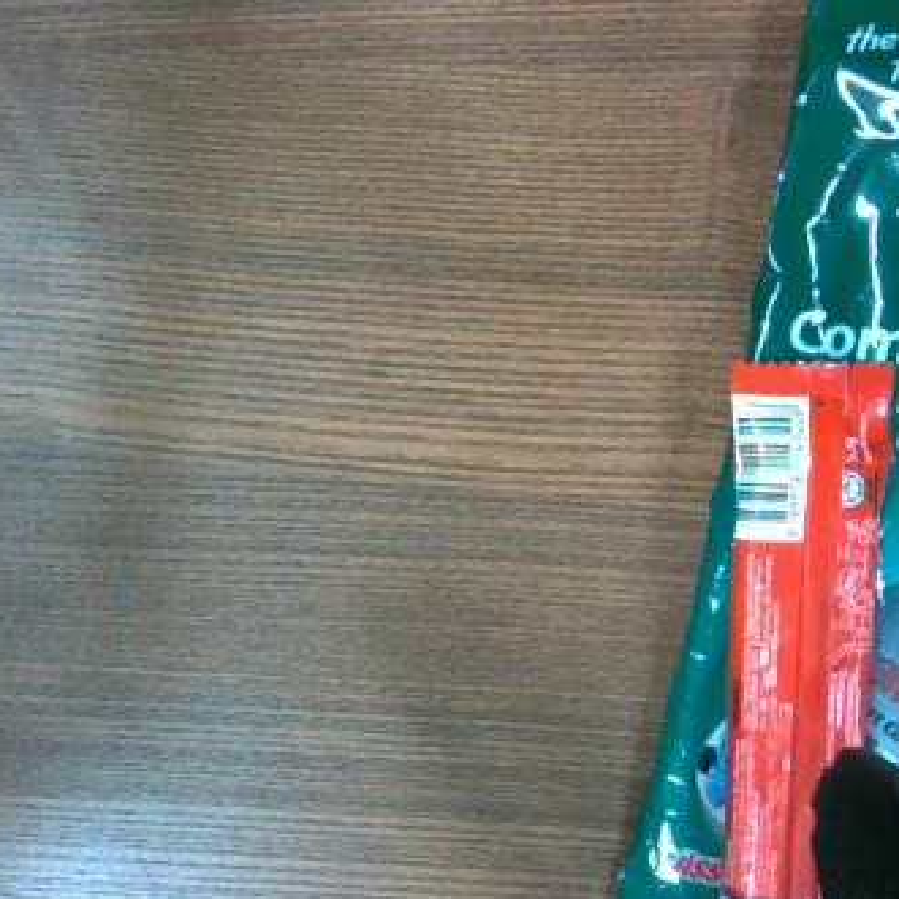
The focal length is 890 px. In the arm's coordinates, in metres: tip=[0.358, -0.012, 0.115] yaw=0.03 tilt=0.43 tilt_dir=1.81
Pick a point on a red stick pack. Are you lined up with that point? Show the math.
Red stick pack: pixel (808, 406)
Where the gripper would land: (410, 609)
Gap right in the image: about 0.087 m
Gap up in the image: about 0.049 m
Image right, in the arm's axes = (cos(yaw), sin(yaw)) = (cos(0.03), sin(0.03)) = (1.000, 0.030)
Image up, in the arm's axes = (-sin(yaw), cos(yaw)) = (-0.030, 1.000)
Move = gap right * image right + gap up * image up = 0.087 * (1.000, 0.030) + 0.049 * (-0.030, 1.000) = (0.086, 0.052) m
Goal = tip + move = (0.358, -0.012) + (0.086, 0.052) = (0.444, 0.040) m
Length of the move = sqrt(0.086^2 + 0.052^2) = 0.100 m
Lined up (within 0.02 m)? 0.100 >= 0.02, so no
